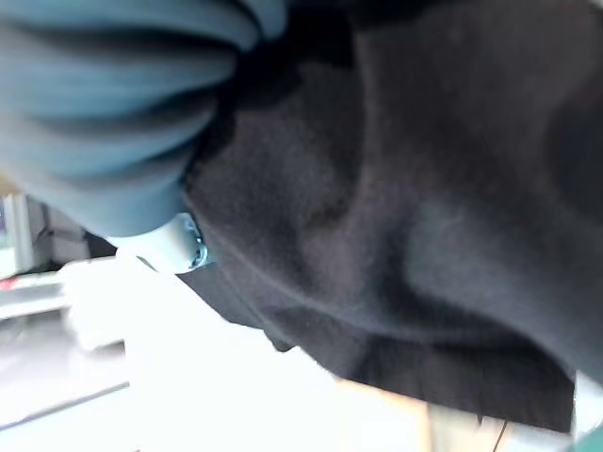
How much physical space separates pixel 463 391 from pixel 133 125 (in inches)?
3.71

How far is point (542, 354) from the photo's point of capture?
6.2 cm

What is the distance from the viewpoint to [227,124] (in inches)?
2.60

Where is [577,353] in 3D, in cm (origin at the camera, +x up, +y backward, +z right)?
(-2.0, -4.8, 4.9)

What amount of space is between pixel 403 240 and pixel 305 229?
0.067 ft

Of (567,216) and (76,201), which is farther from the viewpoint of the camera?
(76,201)

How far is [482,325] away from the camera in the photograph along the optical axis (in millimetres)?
60

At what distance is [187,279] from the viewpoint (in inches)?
5.05

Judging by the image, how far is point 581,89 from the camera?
38mm

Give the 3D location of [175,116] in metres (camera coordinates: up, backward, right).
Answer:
(0.026, -0.061, -0.026)

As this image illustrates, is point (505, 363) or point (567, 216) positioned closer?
point (567, 216)

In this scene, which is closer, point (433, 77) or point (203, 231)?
point (433, 77)

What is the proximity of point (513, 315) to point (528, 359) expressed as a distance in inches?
0.91

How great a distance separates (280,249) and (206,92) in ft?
0.13

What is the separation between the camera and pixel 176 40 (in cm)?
5.1

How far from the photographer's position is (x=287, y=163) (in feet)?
0.20

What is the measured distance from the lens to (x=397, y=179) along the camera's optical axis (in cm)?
4.9

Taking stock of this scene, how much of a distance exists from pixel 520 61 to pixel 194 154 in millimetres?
66

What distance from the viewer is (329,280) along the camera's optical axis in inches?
2.41

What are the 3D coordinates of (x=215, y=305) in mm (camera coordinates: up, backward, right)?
(-31, -130, -36)

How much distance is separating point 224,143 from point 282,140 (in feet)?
0.05
